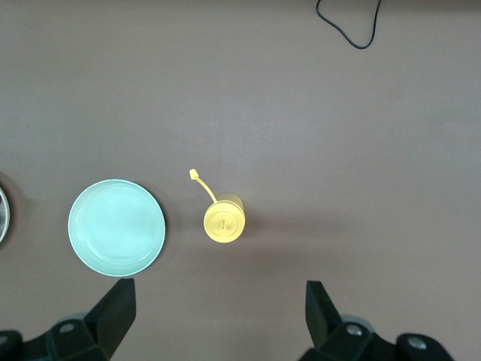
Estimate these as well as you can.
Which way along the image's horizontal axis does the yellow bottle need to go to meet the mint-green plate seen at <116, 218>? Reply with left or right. Left.
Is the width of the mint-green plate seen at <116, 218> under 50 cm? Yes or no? Yes.
